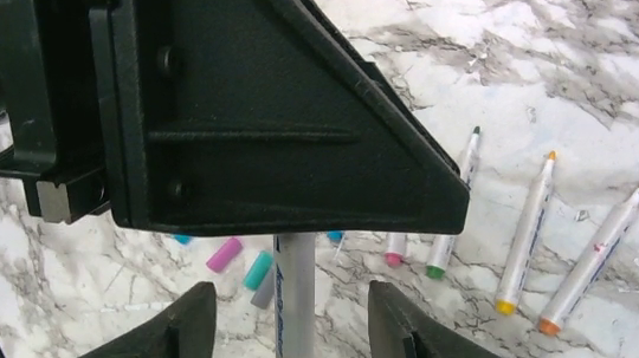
**Relative to the gripper, which way, left or right in the camera view, is the white pen at (534,209)'s sideways misalignment?**
Right

**From the viewpoint of someone looking back toward the camera, is the pink pen cap at (232,247) right of the white pen at (534,209)?**
Yes

**As the camera sees it, are both 'the gripper isn't right of the pink pen cap at (232,247)' and 'the pink pen cap at (232,247) isn't left of the gripper' true?**
No

